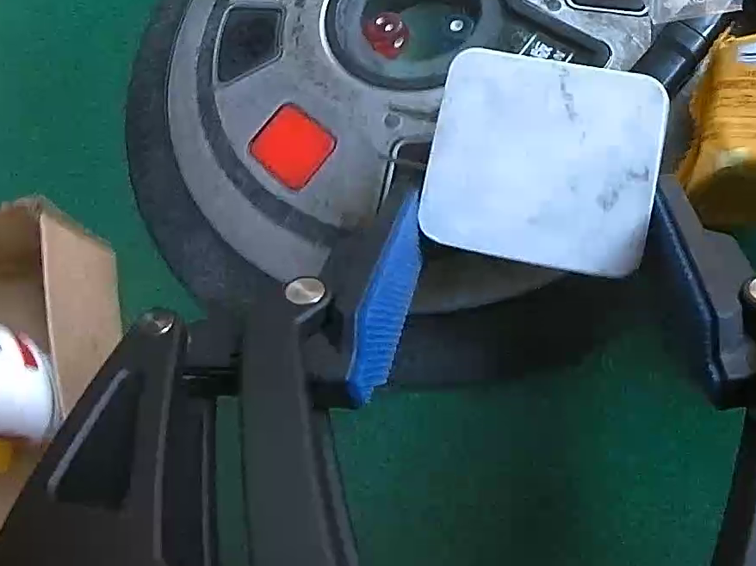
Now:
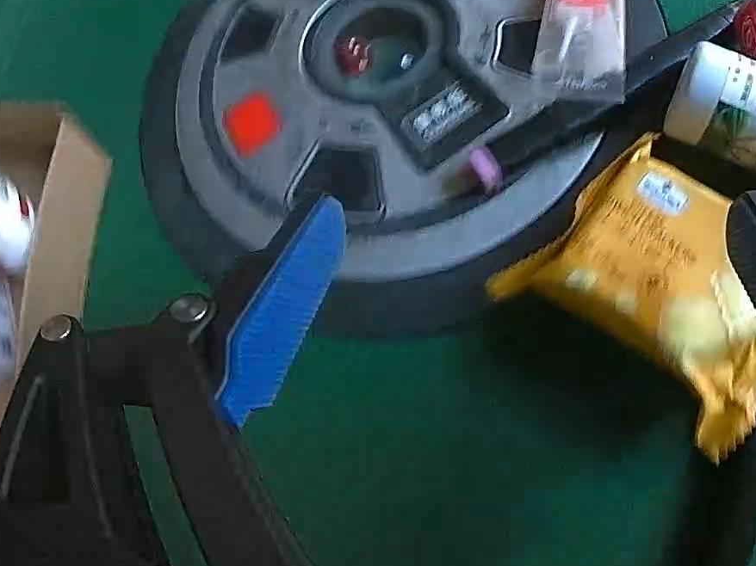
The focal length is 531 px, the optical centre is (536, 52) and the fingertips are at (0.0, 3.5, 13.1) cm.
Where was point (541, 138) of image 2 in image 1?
[674, 67]
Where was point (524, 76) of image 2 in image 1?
[607, 10]
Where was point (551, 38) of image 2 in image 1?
out of view
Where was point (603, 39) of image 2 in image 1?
out of view
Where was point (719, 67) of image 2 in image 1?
out of view
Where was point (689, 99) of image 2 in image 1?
out of view
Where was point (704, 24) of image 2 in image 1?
out of view
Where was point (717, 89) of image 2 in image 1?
out of view
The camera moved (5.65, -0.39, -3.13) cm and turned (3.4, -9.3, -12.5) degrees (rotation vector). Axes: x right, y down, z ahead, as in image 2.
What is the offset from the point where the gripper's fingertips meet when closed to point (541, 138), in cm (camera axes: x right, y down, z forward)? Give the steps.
Same point in image 1: (674, 67)
Lens distortion: small
With the camera's turn undone = (674, 67) rotated by (-3.4, 9.3, 12.5) degrees = (761, 141)
Disparity in x = 761 - 541 = 220 px
Pixels from centre = 761 - 536 = 225 px
Depth = (focal length * move right - pixels from centre * move ahead) / disparity = (531 * 5.65 - 225 * (-3.13)) / 220 = (3000.15 - (-704.25)) / 220 = 3704.4 / 220 = 16.8 cm
Right of the camera = (x - centre x) * depth / focal length = (541 - 536) * 16.8 / 531 = 0.2 cm
Down from the camera = (y - centre y) * depth / focal length = (138 - 52) * 16.8 / 531 = 2.7 cm
Offset = (right, down, depth) - fingertips = (0.2, 2.7, 16.8) - (0.0, 3.5, 13.1) = (0.2, -0.8, 3.7) cm
Between the fingers? no
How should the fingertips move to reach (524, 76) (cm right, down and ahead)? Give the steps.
Same point in image 1: (607, 10)
Lens distortion: small
With the camera's turn undone = (607, 10) rotated by (-3.4, 9.3, 12.5) degrees = (701, 67)
Disparity in x = 701 - 524 = 177 px
Pixels from centre = 701 - 536 = 165 px
Depth = (focal length * move right - pixels from centre * move ahead) / disparity = (531 * 5.65 - 165 * (-3.13)) / 177 = (3000.15 - (-516.45)) / 177 = 3516.6 / 177 = 19.9 cm
Right of the camera = (x - centre x) * depth / focal length = (524 - 536) * 19.9 / 531 = -0.4 cm
Down from the camera = (y - centre y) * depth / focal length = (76 - 52) * 19.9 / 531 = 0.9 cm
Offset = (right, down, depth) - fingertips = (-0.4, 0.9, 19.9) - (0.0, 3.5, 13.1) = (-0.4, -2.6, 6.8) cm
Between the fingers? no
